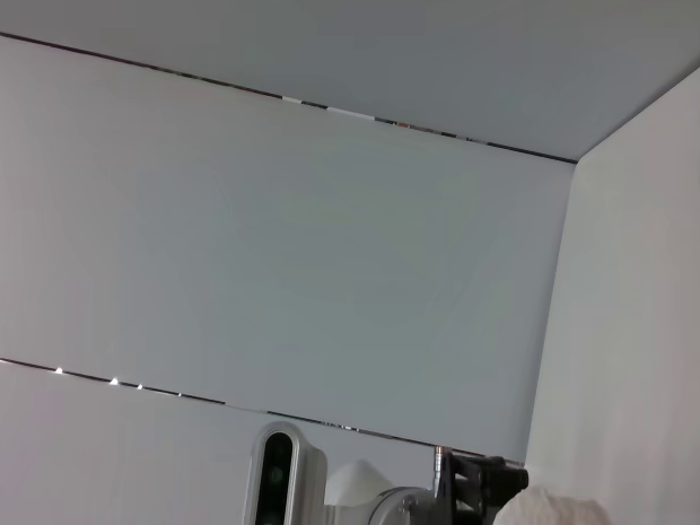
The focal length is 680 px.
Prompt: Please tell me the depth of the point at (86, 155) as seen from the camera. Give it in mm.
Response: Roughly 872 millimeters.

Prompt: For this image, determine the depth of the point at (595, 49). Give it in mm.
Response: It's about 638 millimeters away.

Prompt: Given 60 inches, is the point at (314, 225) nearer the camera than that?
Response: Yes.

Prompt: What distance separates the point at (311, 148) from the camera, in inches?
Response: It's roughly 35.1 inches from the lens.

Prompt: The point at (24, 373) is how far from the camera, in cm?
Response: I'd say 83.9 centimeters.

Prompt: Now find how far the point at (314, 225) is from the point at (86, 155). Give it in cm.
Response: It's about 29.8 centimeters.

